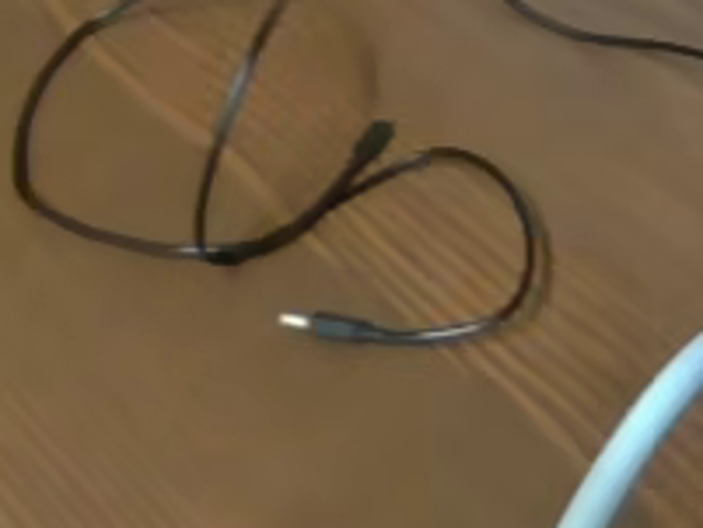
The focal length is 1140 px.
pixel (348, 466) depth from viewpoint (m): 0.445
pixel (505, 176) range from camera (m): 0.535
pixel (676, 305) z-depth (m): 0.489
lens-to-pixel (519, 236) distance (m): 0.516
